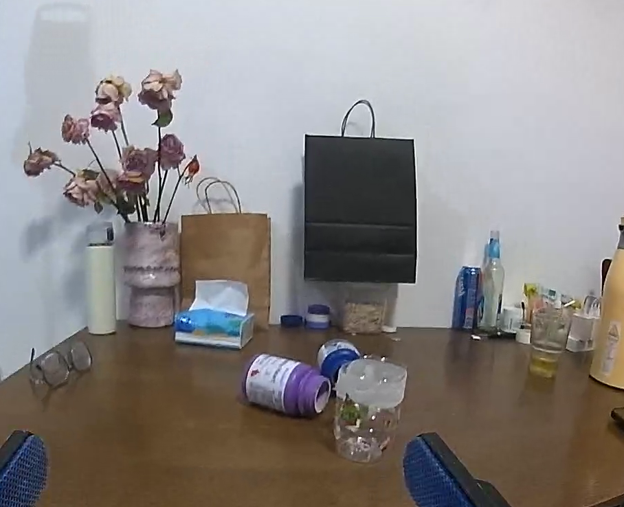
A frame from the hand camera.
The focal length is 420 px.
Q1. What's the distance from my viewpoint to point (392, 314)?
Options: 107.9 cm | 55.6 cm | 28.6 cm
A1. 107.9 cm

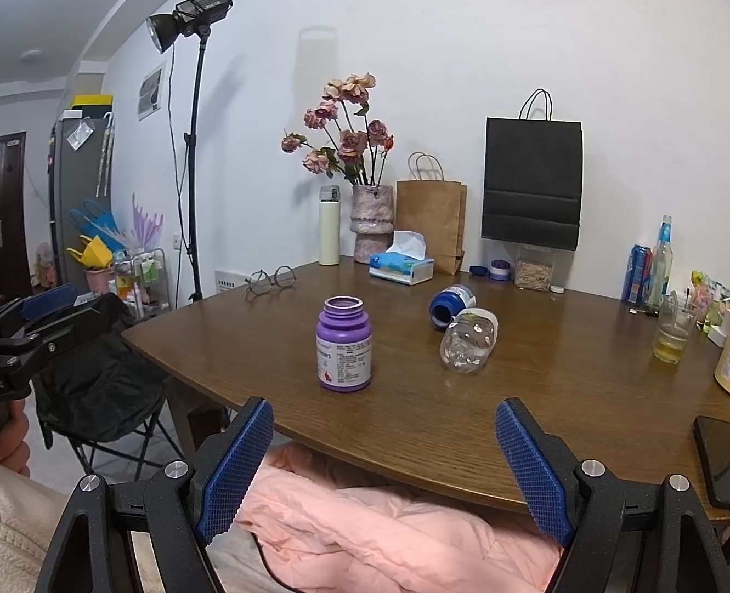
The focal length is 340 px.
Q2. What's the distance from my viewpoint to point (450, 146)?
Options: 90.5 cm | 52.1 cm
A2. 90.5 cm

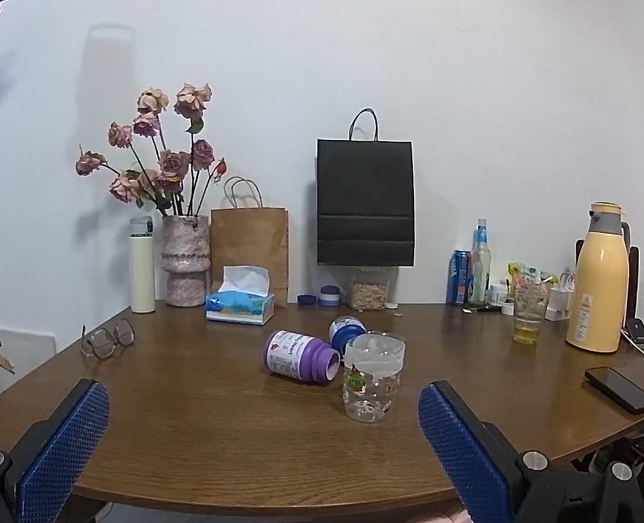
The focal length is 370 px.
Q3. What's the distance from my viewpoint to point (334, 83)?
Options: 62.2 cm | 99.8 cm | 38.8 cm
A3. 99.8 cm

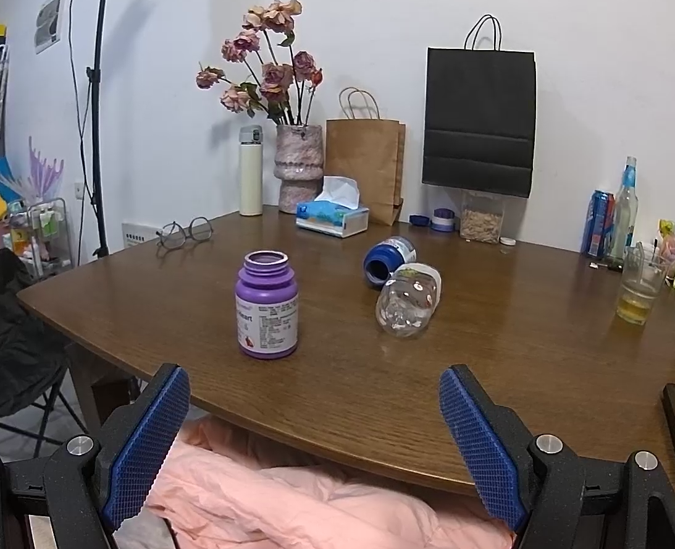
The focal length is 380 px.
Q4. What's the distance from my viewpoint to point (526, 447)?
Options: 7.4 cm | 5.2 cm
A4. 7.4 cm

